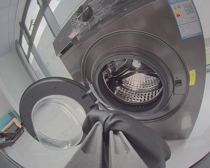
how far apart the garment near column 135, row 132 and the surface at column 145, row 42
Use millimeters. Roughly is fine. 231
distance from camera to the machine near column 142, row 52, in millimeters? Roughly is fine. 232
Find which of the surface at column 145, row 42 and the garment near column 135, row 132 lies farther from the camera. surface at column 145, row 42
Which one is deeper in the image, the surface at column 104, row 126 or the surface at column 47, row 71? surface at column 47, row 71
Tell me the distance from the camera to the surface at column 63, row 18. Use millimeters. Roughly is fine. 1057
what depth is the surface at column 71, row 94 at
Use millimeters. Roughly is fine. 391
